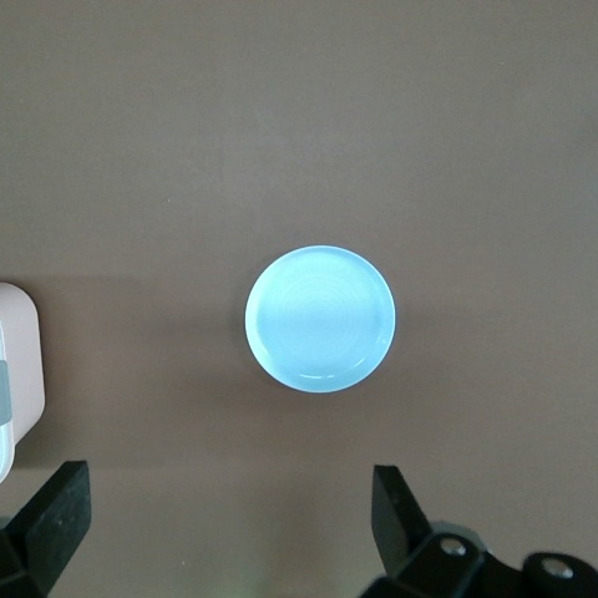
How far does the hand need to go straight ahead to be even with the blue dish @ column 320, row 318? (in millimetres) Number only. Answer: 442
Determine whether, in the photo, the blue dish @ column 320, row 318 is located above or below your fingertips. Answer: above
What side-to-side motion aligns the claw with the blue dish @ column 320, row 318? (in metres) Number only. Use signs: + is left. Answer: -0.082
